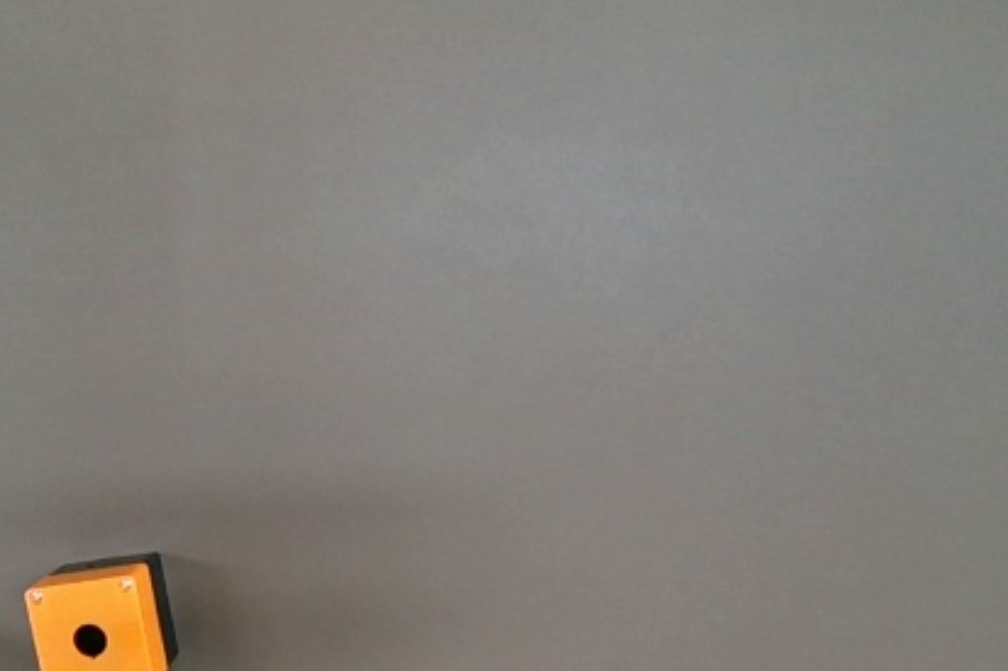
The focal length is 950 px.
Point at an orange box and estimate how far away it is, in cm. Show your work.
Pixel: (103, 630)
Endpoints: (34, 640), (169, 618)
Apparent span = sqrt((169 - 34)**2 + (640 - 618)**2) = 137 px
Actual span ~ 8.5 cm
Depth = focal length * actual span / apparent span = 950 * 8.5 / 137 = 58.9 cm
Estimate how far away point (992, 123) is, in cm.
61.2
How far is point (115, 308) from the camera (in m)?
0.632
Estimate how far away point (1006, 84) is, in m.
0.609
